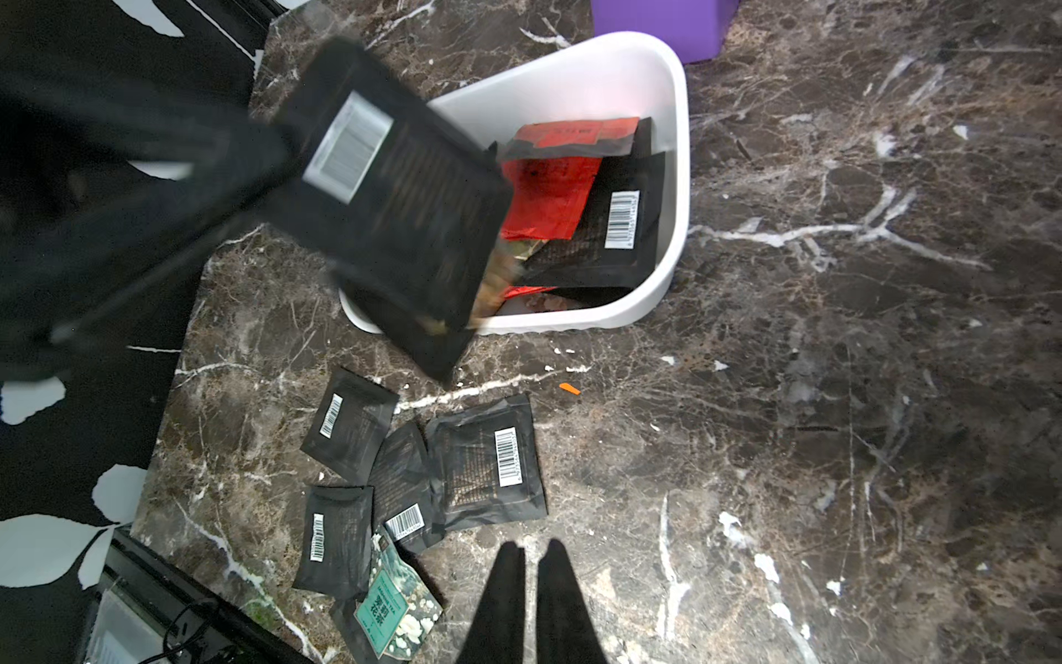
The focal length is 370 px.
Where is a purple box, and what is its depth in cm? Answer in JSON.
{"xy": [687, 24], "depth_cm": 24.4}
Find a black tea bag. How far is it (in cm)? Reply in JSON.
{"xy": [352, 420], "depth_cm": 32.9}
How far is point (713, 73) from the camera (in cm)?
25.8
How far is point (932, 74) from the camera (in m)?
0.20
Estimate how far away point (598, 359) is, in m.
0.25
